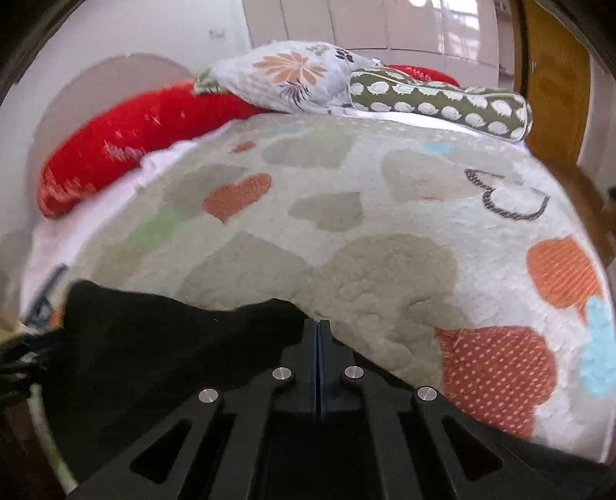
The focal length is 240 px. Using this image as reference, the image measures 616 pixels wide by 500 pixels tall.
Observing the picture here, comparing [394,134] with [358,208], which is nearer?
[358,208]

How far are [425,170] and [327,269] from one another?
17.5 cm

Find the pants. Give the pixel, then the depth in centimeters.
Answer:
(154, 346), 11.7 centimeters

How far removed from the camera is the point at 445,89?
0.33m

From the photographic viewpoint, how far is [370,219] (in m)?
0.19

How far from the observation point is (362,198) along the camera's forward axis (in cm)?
21.3

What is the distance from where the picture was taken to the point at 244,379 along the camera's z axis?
0.11 meters

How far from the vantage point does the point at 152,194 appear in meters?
0.33

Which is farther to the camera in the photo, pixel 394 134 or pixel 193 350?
pixel 394 134

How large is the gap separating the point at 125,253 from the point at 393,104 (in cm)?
53.1

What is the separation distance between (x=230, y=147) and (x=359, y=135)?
0.720ft

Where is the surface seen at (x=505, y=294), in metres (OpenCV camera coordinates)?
(0.125, 0.019, 0.117)

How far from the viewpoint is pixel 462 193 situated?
7.72 inches

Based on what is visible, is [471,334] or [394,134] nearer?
[471,334]

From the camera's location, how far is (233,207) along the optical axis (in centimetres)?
24.1

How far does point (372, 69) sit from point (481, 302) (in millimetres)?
522

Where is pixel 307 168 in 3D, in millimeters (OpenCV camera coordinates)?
(-8, -114, 265)

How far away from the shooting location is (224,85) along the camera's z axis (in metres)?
0.46
